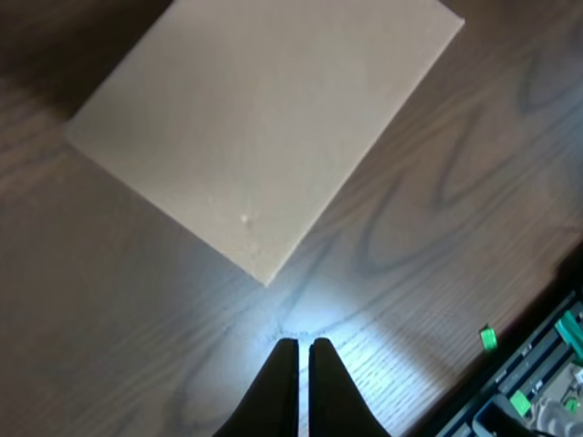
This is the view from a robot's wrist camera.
1. How far away from the viewer does the surface at (40, 384) sit? [centimeters] Digits only.
30.0
2. Distance of the surface at (473, 142) from the lens? [centimeters] Digits only.
37.9
3. Check which of the surface at (61, 98) and the surface at (232, 214) is farther from the camera.
surface at (61, 98)
4. The surface at (408, 404): more than 70 cm from the lens or not? Reply YES or NO.
NO
5. Which object lies further away from the lens, the surface at (282, 385) or the surface at (230, 329)?
surface at (230, 329)
